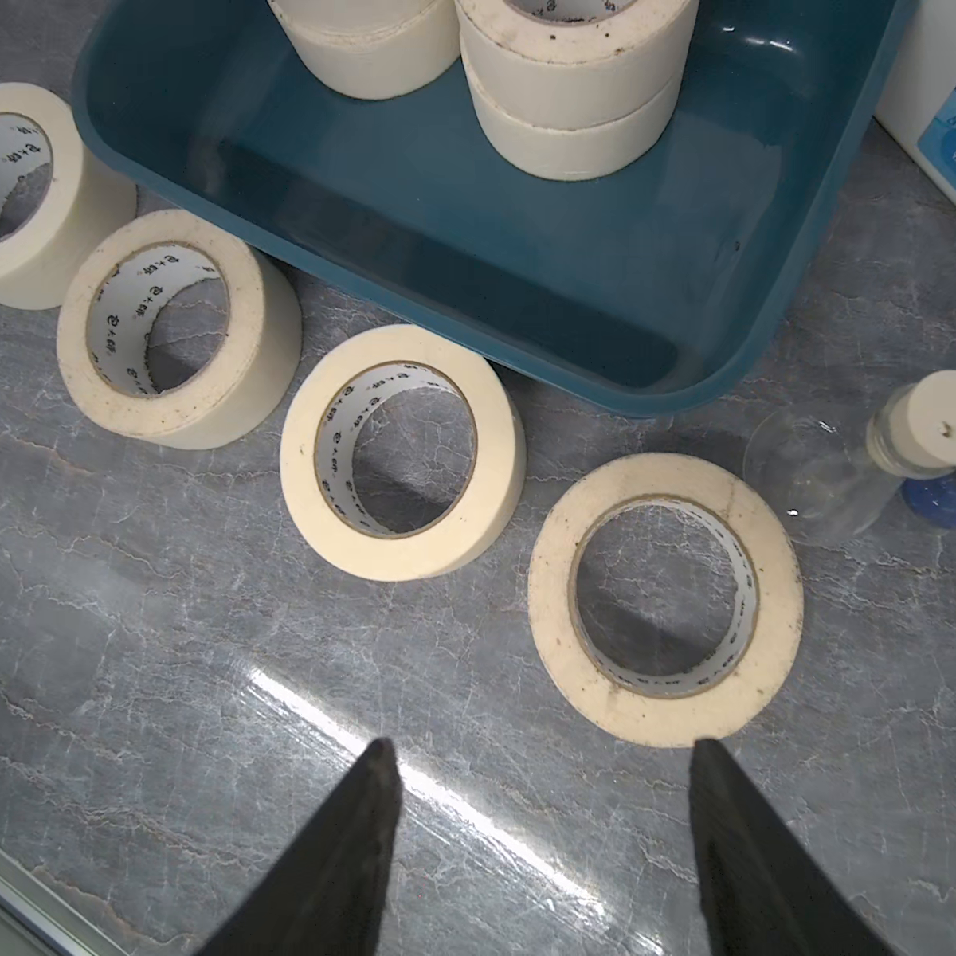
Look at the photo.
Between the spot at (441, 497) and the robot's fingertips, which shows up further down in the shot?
the robot's fingertips
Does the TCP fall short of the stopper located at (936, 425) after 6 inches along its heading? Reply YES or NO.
NO
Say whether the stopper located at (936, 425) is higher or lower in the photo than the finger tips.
higher
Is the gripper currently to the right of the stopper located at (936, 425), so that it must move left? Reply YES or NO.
NO
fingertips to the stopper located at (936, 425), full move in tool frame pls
4.4 inches right, 1.1 inches up and 3.1 inches forward
